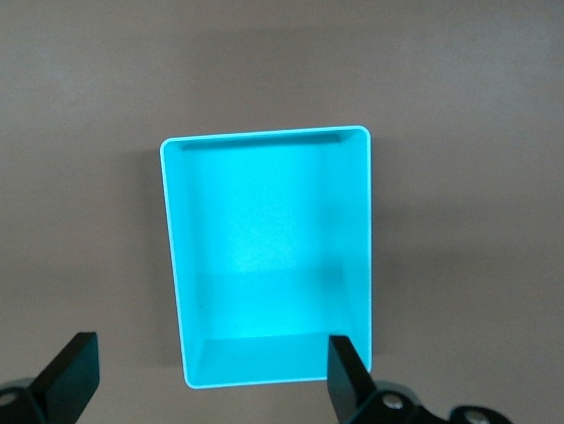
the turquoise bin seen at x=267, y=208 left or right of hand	Right
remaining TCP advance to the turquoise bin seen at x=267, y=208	0.385 m
